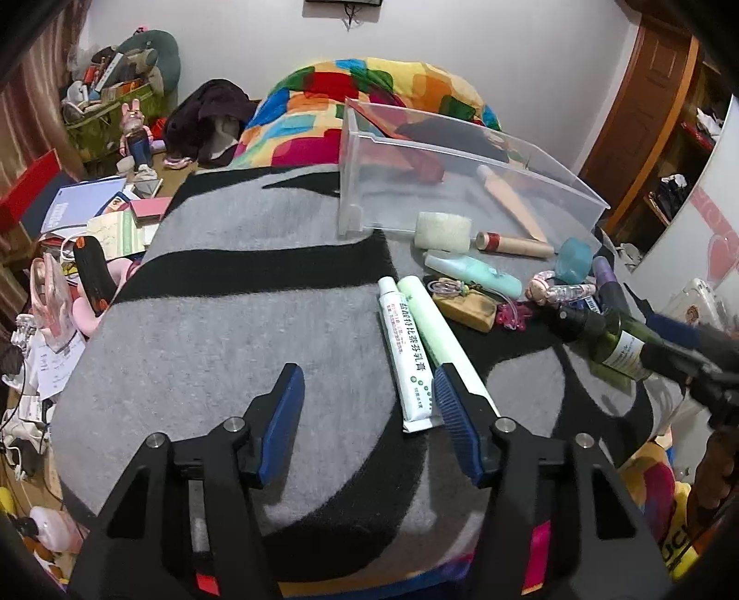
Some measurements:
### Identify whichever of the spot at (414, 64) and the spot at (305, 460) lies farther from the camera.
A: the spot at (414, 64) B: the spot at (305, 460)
A

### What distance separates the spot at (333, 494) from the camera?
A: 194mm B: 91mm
B

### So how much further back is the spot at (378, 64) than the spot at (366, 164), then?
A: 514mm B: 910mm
A

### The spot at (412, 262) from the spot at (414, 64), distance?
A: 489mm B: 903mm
B

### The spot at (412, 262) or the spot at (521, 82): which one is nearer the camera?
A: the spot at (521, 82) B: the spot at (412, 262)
B

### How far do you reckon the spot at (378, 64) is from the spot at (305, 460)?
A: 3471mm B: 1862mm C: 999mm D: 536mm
C

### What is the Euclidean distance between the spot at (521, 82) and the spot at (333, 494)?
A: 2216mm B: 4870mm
A

